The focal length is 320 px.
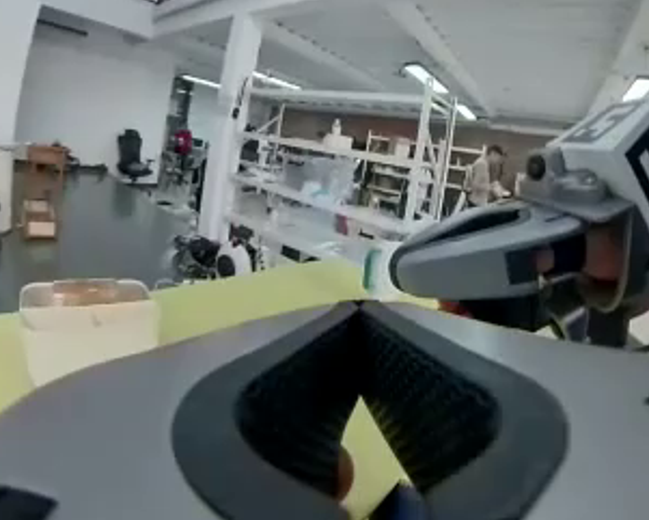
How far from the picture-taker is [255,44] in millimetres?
2813

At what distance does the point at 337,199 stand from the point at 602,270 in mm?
2517

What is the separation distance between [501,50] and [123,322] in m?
4.14

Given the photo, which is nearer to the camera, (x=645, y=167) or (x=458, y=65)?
(x=645, y=167)

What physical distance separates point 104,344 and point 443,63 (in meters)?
4.21

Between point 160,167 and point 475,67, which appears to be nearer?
point 475,67

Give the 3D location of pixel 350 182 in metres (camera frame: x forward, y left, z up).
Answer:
(2.692, -0.215, 0.640)

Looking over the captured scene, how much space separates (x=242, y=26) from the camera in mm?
2667

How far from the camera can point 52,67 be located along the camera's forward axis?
12.596ft

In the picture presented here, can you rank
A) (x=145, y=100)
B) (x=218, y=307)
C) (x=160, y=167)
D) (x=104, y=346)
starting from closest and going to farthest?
(x=104, y=346)
(x=218, y=307)
(x=145, y=100)
(x=160, y=167)

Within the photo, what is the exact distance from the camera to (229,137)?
10.010 ft

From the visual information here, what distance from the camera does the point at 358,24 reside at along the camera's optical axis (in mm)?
3073

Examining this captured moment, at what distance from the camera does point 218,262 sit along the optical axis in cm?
233.0

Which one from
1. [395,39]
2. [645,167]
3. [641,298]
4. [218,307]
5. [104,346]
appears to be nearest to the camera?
[645,167]

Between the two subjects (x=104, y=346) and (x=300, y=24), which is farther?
(x=300, y=24)

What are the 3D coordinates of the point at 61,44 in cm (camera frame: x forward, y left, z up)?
(372.8, 442.1, 301.2)

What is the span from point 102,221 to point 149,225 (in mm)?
532

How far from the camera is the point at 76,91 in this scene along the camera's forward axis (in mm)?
4328

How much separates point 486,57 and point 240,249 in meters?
3.64

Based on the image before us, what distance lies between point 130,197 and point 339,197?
366.5cm

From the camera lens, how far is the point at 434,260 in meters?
0.17

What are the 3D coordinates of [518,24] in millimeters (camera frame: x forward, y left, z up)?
(2196, -1871, 2091)

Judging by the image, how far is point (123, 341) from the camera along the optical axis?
51.3cm
